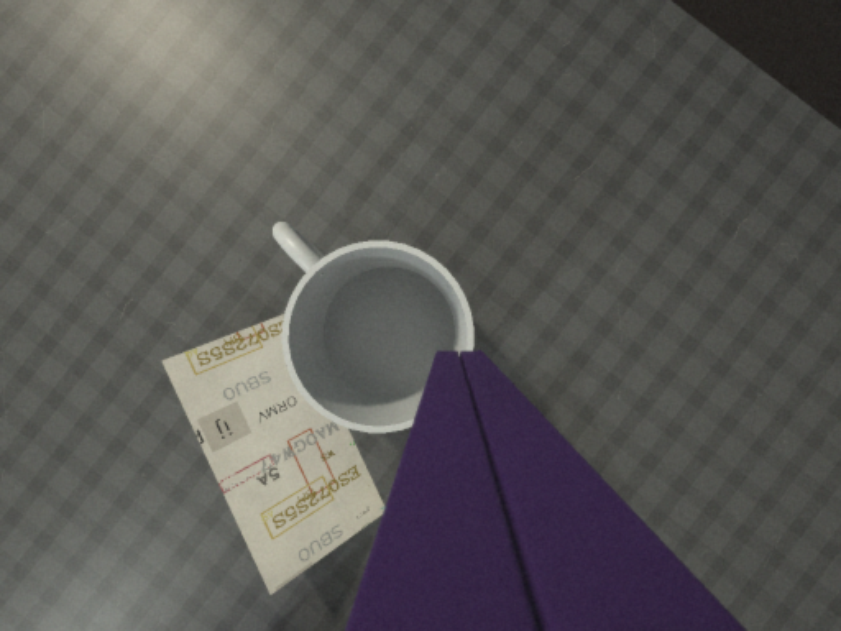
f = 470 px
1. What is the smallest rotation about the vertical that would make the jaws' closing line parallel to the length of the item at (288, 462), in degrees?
66 deg
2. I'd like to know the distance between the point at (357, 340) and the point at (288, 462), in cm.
8 cm
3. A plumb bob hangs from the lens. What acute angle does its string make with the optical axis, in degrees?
1 deg
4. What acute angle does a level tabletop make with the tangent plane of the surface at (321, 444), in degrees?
33 deg
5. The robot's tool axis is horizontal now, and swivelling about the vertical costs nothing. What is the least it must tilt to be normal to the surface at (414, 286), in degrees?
90 deg
